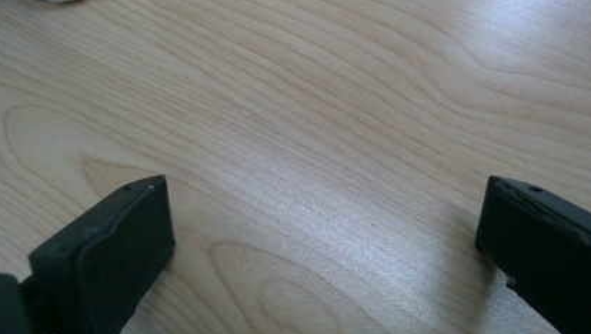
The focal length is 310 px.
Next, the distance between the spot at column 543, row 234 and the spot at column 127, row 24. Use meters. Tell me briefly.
0.168 metres
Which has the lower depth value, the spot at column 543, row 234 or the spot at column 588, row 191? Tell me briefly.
I'd say the spot at column 543, row 234.
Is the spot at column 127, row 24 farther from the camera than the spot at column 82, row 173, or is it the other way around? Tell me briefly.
It's the spot at column 127, row 24.
